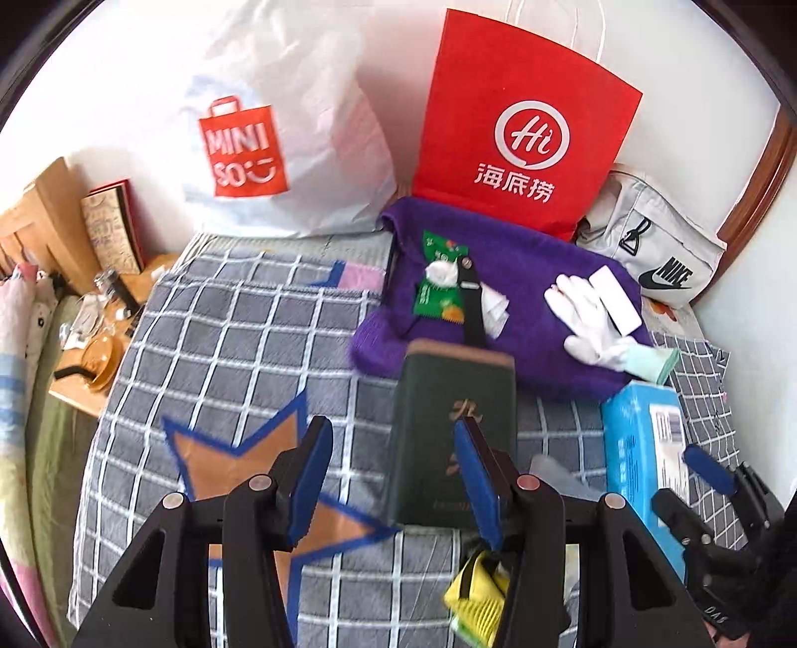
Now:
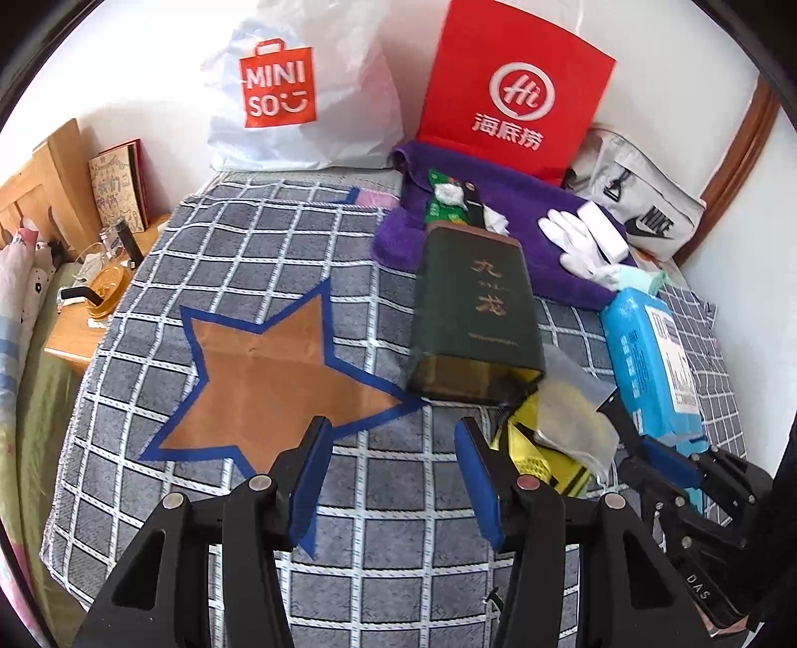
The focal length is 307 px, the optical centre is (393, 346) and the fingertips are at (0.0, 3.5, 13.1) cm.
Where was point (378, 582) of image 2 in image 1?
out of view
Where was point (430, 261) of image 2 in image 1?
[407, 389]
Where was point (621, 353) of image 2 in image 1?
[617, 454]
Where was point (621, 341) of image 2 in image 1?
[618, 443]
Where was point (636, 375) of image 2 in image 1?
[627, 483]
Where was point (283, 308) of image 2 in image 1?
[258, 427]
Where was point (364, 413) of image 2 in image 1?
[339, 538]
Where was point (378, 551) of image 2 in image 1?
out of view
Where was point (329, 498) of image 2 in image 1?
[307, 608]
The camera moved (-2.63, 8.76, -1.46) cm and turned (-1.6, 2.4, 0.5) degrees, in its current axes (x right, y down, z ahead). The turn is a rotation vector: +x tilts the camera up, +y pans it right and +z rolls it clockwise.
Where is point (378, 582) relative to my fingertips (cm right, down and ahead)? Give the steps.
Match in image 1: out of view, so can't triangulate
Depth by eye ≈ 14.4 cm
Right of the camera ≈ -0.9 cm
Down from the camera ≈ 14.2 cm
From the fingertips = (right, down, depth) - fingertips = (-0.9, 14.2, 14.4) - (0.0, 3.5, 13.1) = (-0.9, 10.7, 1.3) cm
Between the fingers? no
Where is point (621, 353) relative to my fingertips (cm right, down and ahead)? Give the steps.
Match in image 1: (617, 454)
Lens distortion: too large to triangulate
Depth by eye ≈ 24.5 cm
Right of the camera ≈ 22.9 cm
Down from the camera ≈ 0.6 cm
From the fingertips = (right, down, depth) - fingertips = (22.9, 0.6, 24.5) - (0.0, 3.5, 13.1) = (22.9, -2.9, 11.4) cm
Between the fingers? no
